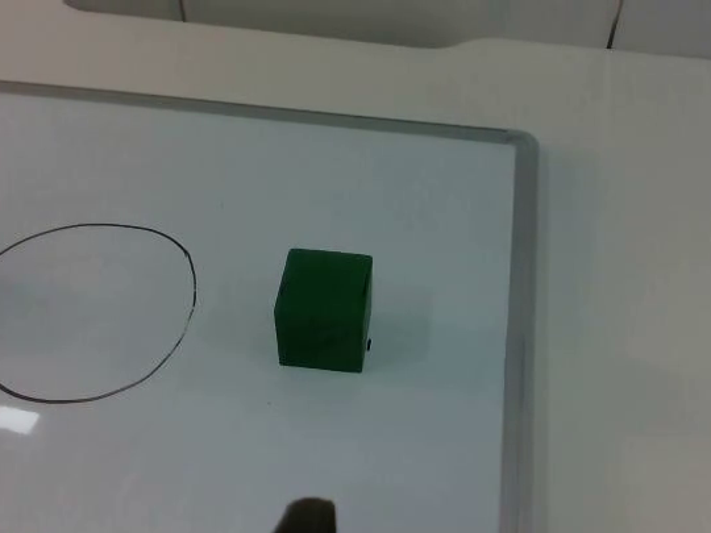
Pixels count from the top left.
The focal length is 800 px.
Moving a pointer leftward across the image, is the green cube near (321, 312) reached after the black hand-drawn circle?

no

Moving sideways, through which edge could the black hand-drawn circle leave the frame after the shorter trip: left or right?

left

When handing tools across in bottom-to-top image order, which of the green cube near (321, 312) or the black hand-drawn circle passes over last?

the black hand-drawn circle

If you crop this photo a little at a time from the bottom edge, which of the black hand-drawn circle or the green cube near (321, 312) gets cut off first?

the green cube

